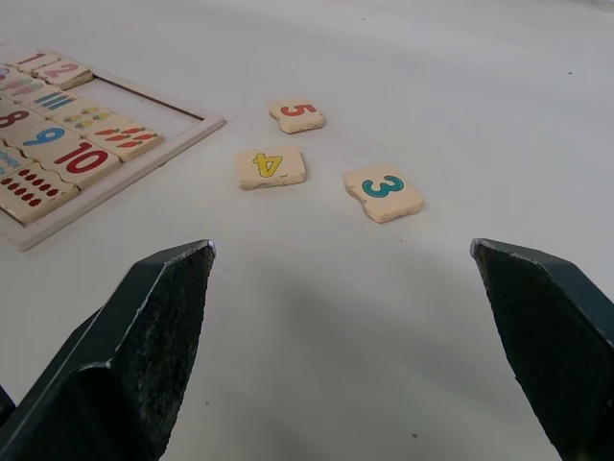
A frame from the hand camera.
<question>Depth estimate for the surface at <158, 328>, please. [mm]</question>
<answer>68mm</answer>
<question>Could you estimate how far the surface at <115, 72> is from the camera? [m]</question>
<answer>0.283m</answer>
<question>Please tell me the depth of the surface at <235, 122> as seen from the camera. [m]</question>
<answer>0.234m</answer>
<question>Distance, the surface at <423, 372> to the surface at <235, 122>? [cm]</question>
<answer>17.9cm</answer>
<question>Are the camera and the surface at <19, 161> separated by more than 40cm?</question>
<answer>no</answer>
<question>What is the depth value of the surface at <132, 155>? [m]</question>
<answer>0.203m</answer>
